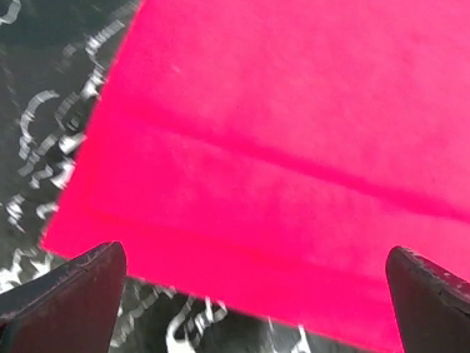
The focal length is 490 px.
**Question:** Do you know how far the fingertips are from the red cloth at (353, 76), in mm? Format: JSON
**Answer:** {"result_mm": 194}

